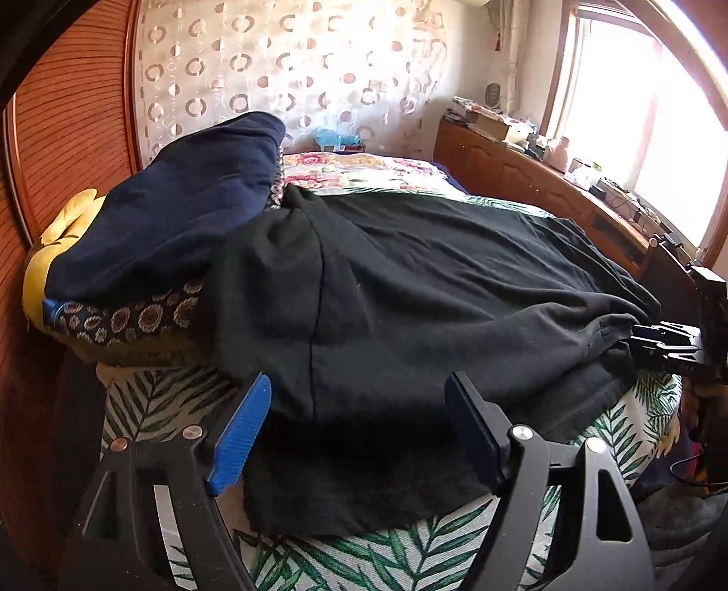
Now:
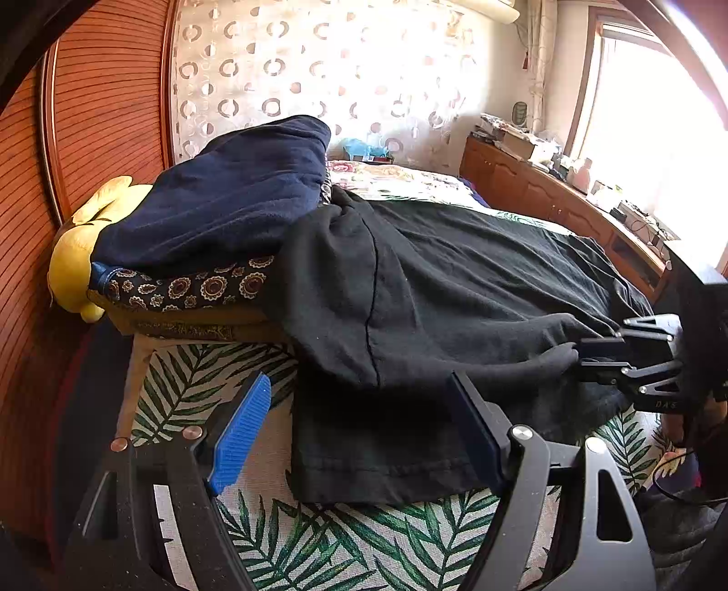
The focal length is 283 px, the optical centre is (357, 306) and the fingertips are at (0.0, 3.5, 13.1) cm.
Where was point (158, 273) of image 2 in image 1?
[103, 304]
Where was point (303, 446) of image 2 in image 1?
[256, 476]
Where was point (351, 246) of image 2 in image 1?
[291, 256]
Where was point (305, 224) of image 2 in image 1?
[237, 239]
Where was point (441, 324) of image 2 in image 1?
[399, 333]
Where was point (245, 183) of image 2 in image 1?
[188, 194]
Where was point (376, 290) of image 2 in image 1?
[321, 302]
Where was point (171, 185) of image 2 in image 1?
[117, 204]
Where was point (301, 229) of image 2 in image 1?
[232, 245]
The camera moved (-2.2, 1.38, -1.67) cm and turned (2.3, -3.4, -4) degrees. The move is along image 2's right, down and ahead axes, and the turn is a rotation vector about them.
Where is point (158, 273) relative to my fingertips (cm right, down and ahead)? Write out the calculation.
Match in image 1: (103, 304)
Lens distortion: too large to triangulate
Depth ≈ 14.7 cm
Right of the camera ≈ -12.7 cm
Down from the camera ≈ -2.1 cm
From the fingertips = (right, down, depth) − fingertips = (-12.7, -2.1, 14.7) − (0.0, 3.5, 13.1) = (-12.7, -5.6, 1.6) cm
Between the fingers? no
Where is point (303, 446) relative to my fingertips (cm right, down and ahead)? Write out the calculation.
Match in image 1: (256, 476)
Lens distortion: too large to triangulate
Depth ≈ 12.9 cm
Right of the camera ≈ -2.7 cm
Down from the camera ≈ 7.1 cm
From the fingertips = (right, down, depth) − fingertips = (-2.7, 7.1, 12.9) − (0.0, 3.5, 13.1) = (-2.7, 3.6, -0.2) cm
Between the fingers? no
